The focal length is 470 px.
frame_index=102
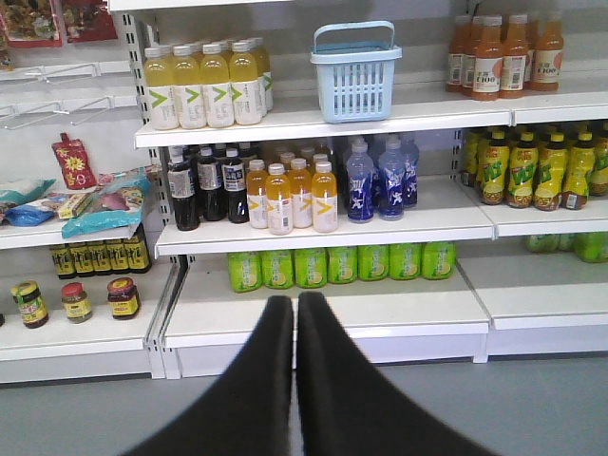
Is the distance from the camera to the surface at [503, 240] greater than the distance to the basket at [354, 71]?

yes

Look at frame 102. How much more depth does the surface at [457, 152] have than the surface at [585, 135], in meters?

0.31 meters

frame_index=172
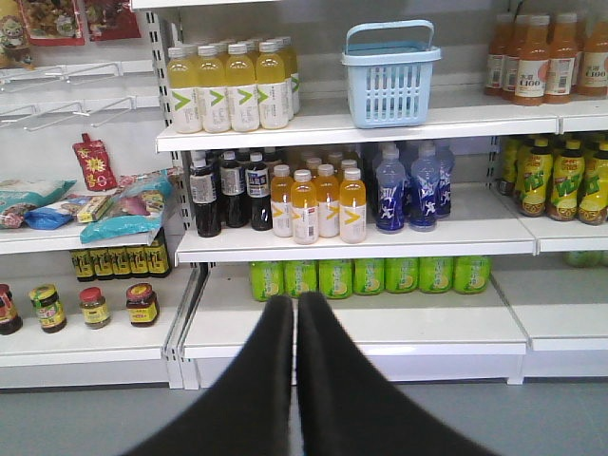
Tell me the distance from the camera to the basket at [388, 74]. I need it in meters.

0.97 meters

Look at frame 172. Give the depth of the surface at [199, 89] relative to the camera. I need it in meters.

0.95 meters

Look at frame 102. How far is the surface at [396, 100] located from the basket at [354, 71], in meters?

0.30 meters

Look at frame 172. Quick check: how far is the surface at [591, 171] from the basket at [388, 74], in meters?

0.60 meters

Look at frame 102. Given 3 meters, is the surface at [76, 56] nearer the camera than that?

yes

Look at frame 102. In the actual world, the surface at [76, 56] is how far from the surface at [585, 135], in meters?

1.40 meters

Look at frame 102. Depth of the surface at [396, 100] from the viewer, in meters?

1.28 meters

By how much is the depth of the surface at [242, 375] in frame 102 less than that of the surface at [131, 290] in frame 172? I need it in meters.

1.24 meters

